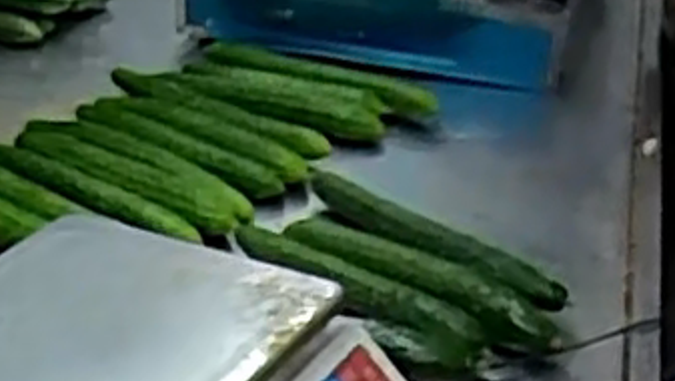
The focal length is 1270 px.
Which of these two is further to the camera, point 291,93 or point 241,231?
point 291,93

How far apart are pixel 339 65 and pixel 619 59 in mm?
343

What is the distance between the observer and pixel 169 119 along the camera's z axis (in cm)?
119.0

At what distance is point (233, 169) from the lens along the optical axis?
1.13m

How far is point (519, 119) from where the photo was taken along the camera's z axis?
1.27m

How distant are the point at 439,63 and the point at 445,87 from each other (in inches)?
2.02

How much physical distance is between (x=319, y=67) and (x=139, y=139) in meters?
0.22

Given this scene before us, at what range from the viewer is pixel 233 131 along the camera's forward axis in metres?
1.17

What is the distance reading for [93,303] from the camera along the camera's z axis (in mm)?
779

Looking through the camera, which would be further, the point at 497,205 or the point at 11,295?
the point at 497,205

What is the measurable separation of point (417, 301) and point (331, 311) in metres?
0.15

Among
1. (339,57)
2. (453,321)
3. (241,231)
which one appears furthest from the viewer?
(339,57)

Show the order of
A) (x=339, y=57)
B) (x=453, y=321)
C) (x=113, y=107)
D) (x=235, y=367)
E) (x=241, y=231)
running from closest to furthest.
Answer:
(x=235, y=367) → (x=453, y=321) → (x=241, y=231) → (x=113, y=107) → (x=339, y=57)

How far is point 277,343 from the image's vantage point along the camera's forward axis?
2.461 ft

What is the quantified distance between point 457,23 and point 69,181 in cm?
44.8

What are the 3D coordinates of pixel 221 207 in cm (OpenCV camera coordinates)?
(-9.8, 1.4, 107.4)

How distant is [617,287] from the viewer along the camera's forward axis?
99.8 cm

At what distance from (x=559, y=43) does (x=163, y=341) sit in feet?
2.27

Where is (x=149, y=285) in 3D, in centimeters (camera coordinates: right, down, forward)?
(-11.8, 6.0, 80.4)

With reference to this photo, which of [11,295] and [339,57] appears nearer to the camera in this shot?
[11,295]

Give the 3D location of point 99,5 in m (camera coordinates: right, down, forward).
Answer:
(-0.276, -0.215, 1.475)

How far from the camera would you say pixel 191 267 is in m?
0.83

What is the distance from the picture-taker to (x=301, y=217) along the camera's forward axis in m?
1.08
